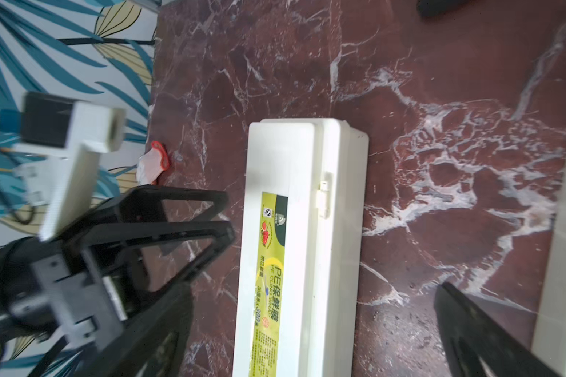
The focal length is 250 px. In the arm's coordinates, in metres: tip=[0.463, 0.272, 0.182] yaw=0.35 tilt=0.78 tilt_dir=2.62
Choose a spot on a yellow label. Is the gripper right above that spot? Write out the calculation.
Yellow label: pixel (272, 214)
Spot straight below the gripper: (407, 229)
Error right in the picture ≈ -0.091 m
Error up in the picture ≈ 0.015 m
Picture right, in the arm's axes = (cos(yaw), sin(yaw)) = (cos(0.35), sin(0.35)) = (0.939, 0.343)
Picture up, in the arm's axes = (-sin(yaw), cos(yaw)) = (-0.343, 0.939)
Move = error right × picture right + error up × picture up = -0.091 × (0.939, 0.343) + 0.015 × (-0.343, 0.939) = (-0.091, -0.017) m
Goal = tip + move = (0.463, 0.272) + (-0.091, -0.017) = (0.372, 0.255) m
Distance to move = √((-0.091)² + (-0.017)²) = 0.093 m
Lined up (within 0.02 m)? 0.093 ≥ 0.02, so no
